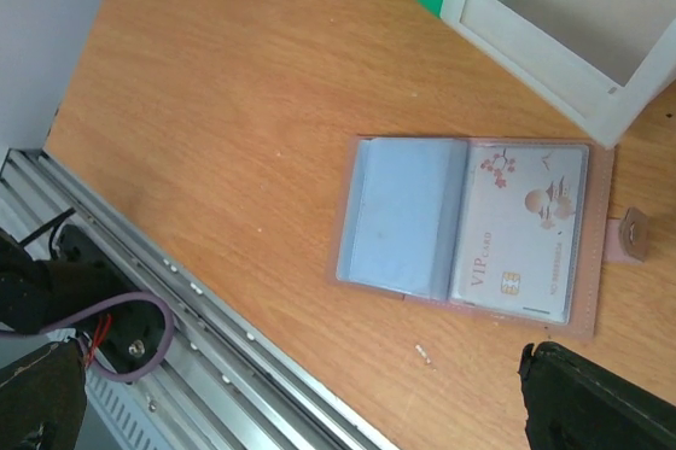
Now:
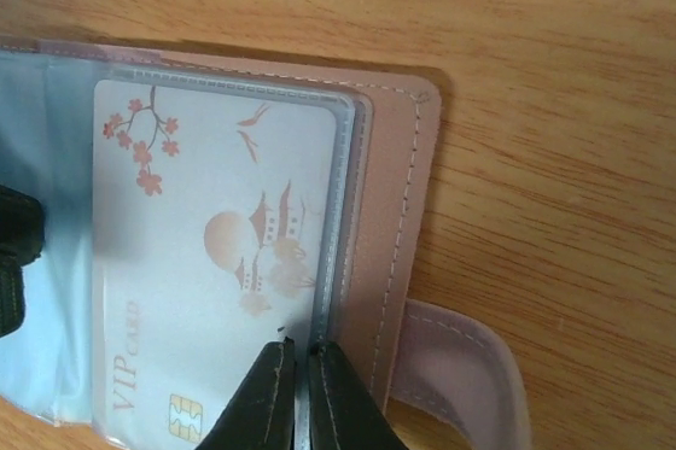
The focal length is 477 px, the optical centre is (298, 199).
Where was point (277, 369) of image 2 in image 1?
on the gripper
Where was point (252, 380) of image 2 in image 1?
on the gripper
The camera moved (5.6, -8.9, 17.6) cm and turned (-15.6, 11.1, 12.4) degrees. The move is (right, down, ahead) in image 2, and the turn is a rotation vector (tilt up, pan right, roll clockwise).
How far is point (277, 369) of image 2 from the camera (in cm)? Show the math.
Same point in image 1: it moves with the camera, so can't triangulate
Depth by eye: about 8.0 cm
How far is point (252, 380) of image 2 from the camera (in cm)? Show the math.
Same point in image 1: it moves with the camera, so can't triangulate
Depth by eye: about 7.5 cm
